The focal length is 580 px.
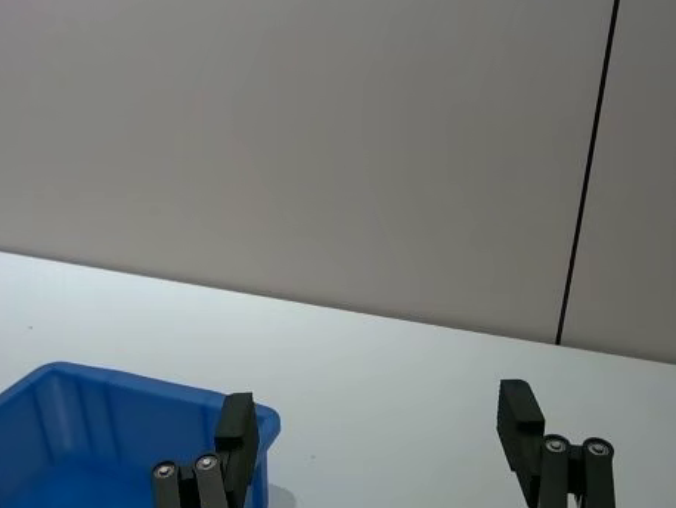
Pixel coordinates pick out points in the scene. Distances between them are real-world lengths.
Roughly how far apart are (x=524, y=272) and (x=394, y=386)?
0.169m

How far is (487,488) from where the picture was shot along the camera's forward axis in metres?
0.397

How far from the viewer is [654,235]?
49.7 centimetres

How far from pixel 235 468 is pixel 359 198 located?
1.488 feet

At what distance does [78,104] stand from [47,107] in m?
0.042

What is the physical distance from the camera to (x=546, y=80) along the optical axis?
1.589ft

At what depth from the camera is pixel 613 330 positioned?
54.3 centimetres

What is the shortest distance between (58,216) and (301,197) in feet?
1.043

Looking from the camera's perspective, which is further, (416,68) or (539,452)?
(416,68)

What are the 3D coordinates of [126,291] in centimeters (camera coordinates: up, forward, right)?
(-4.2, 65.3, -23.5)

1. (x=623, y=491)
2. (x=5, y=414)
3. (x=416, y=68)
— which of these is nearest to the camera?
(x=5, y=414)

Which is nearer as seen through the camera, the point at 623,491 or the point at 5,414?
the point at 5,414

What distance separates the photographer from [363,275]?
610 mm

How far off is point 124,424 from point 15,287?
1.132ft

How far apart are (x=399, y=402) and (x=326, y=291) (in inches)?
7.20

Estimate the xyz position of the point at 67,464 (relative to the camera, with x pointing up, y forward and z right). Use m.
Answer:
(-0.146, 0.408, -0.188)

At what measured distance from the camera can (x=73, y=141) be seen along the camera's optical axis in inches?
25.89

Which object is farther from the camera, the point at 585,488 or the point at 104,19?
the point at 104,19

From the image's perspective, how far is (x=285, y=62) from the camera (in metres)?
0.558

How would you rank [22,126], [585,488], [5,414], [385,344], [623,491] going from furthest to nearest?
[22,126] → [385,344] → [623,491] → [5,414] → [585,488]

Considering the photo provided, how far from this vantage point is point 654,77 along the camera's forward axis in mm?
455

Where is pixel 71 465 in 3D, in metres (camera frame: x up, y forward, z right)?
(-0.147, 0.407, -0.184)

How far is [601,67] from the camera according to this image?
1.531ft
